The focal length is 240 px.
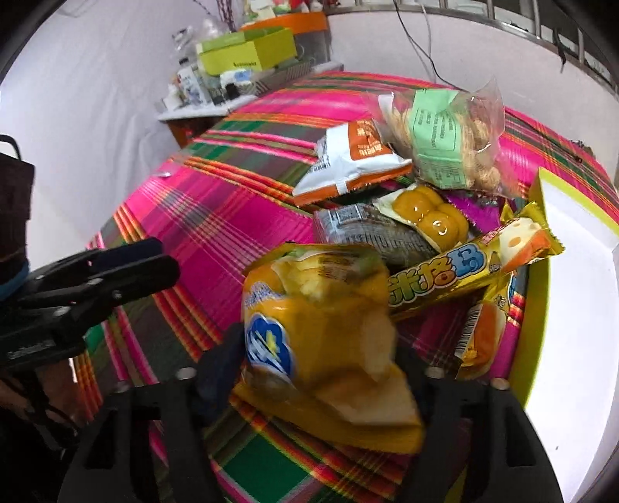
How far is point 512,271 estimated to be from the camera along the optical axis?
9.5 cm

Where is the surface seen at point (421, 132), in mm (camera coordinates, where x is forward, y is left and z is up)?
(110, -65, 75)

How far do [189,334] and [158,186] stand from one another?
25.7cm

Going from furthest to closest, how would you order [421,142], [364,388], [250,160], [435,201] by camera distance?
1. [250,160]
2. [435,201]
3. [421,142]
4. [364,388]

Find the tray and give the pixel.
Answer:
(573, 310)

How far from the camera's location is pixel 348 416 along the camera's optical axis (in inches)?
2.61

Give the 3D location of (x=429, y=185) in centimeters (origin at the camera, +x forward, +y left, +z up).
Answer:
(14.6, -8.5, 5.5)

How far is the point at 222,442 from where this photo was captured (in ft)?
0.339

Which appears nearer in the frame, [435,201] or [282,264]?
[282,264]

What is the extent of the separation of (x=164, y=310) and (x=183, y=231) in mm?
83

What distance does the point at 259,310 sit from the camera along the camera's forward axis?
8.5 centimetres

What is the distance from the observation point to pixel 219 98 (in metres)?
0.497

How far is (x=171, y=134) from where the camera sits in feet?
2.990

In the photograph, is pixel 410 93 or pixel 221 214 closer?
pixel 410 93

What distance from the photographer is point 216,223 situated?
0.205 m

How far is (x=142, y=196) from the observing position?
0.288 m

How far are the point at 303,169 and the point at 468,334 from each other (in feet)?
0.656
